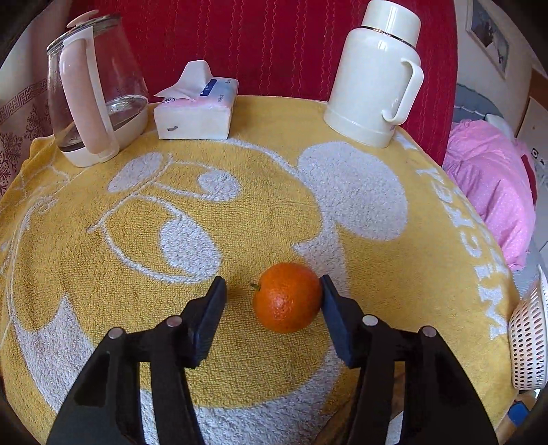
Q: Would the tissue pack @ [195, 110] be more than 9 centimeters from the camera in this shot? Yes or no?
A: Yes
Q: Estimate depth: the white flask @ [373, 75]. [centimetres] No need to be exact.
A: 20 centimeters
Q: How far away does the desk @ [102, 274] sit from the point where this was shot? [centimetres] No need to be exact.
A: 11 centimeters
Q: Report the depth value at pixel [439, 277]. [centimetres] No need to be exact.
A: 15 centimeters
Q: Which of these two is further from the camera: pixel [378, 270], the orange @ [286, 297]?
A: Pixel [378, 270]
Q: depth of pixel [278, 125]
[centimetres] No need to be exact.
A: 27 centimeters
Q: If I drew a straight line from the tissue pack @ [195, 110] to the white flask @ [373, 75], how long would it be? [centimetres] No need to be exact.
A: 23 centimeters
